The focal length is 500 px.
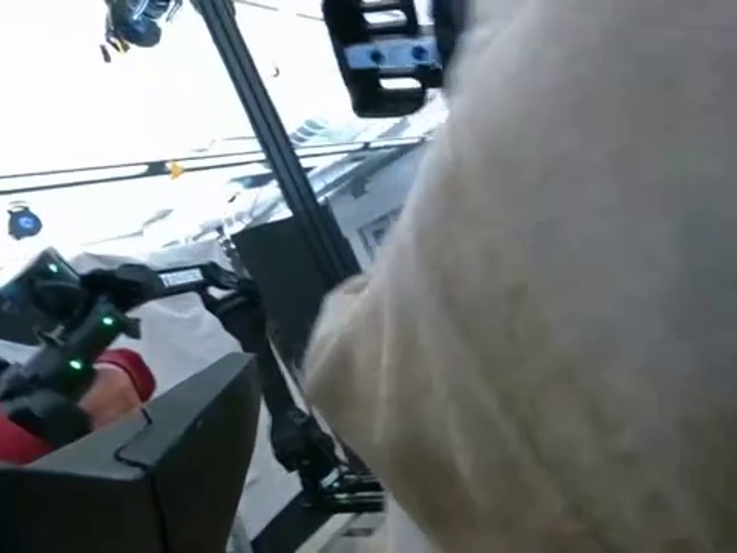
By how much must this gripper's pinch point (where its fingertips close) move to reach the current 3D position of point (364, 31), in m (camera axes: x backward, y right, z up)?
(-0.095, -0.007, 0.120)

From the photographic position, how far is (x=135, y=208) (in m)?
2.896

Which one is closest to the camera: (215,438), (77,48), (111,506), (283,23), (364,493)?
(111,506)

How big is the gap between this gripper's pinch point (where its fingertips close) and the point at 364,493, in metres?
0.804

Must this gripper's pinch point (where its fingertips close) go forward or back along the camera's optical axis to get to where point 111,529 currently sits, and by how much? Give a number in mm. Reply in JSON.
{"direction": "back", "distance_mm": 60}

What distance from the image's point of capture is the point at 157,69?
116.33 inches

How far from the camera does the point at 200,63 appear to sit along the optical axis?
3116 millimetres

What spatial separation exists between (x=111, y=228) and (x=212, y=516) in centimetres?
311.1

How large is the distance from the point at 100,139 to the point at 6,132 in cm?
46.0

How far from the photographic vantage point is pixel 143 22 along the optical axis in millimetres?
2467

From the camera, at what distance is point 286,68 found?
312.3cm

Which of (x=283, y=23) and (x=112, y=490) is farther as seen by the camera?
(x=283, y=23)

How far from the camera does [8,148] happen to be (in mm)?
2546

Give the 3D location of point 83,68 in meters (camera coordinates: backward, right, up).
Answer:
(-2.696, -1.586, 1.158)

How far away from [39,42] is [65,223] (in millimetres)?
949

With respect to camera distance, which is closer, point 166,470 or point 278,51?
point 166,470

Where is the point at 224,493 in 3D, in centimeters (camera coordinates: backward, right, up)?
(-8.2, -2.4, -3.6)

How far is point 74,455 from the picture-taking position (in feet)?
0.197

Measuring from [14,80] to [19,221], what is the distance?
731mm

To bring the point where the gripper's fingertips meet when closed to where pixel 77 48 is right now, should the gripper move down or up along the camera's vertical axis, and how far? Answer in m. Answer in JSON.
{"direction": "up", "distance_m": 1.268}

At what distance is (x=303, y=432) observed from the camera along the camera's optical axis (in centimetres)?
86.0

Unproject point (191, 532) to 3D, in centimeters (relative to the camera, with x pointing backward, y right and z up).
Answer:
(-6.9, -2.5, -3.6)

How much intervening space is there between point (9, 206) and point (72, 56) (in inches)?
34.98

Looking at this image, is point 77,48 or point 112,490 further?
point 77,48

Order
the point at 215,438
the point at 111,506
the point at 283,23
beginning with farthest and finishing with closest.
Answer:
the point at 283,23 > the point at 215,438 > the point at 111,506

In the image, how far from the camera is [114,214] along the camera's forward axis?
282.7 cm

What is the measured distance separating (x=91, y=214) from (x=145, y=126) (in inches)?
24.98
